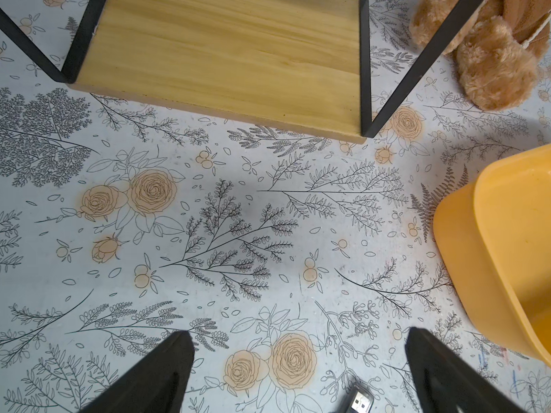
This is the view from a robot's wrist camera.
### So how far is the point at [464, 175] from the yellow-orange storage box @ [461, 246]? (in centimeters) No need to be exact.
About 11 cm.

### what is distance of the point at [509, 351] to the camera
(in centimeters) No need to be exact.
About 21 cm.

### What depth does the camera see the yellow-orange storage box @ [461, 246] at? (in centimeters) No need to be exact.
About 19 cm.

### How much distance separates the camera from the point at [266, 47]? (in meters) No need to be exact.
About 0.25 m.

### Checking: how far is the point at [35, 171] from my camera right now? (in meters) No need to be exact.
About 0.21 m.

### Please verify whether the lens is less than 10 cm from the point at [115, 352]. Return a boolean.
False

